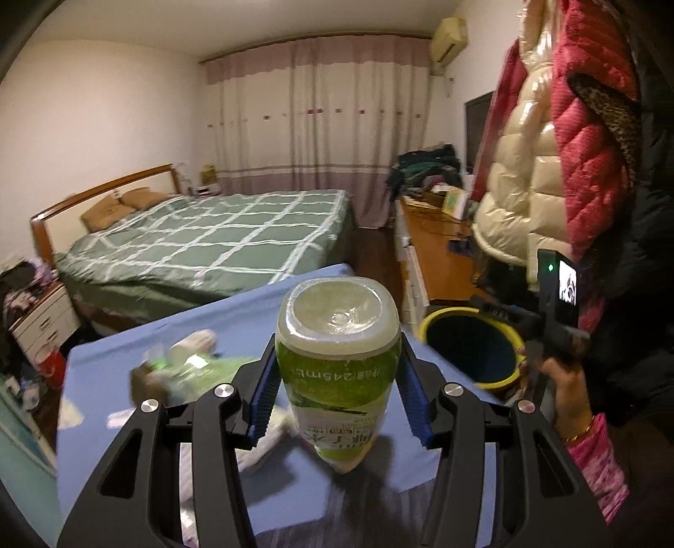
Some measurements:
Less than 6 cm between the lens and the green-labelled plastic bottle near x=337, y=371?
no

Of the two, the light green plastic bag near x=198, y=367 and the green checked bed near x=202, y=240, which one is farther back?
the green checked bed

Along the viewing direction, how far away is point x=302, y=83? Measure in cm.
roughly 242 cm

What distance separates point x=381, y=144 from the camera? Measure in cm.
roughly 267 cm

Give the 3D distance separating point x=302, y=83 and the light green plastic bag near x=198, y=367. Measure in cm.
roughly 327 cm

